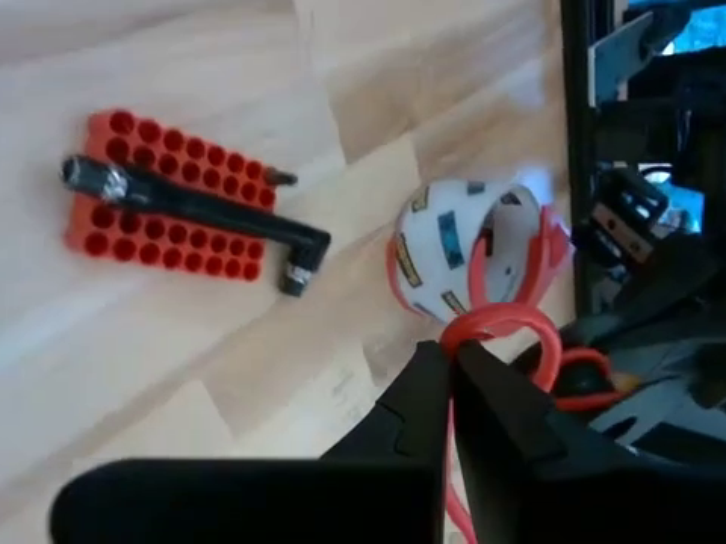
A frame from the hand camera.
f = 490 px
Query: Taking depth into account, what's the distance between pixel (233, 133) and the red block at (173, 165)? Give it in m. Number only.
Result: 0.037
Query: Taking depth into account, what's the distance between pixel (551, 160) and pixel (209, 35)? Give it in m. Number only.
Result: 0.328
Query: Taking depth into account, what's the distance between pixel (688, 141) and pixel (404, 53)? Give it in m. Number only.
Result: 0.264
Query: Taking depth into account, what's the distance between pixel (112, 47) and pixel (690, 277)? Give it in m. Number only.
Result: 0.248
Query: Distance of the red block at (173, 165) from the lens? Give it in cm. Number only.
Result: 16.3
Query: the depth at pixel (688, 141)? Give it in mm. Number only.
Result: 373
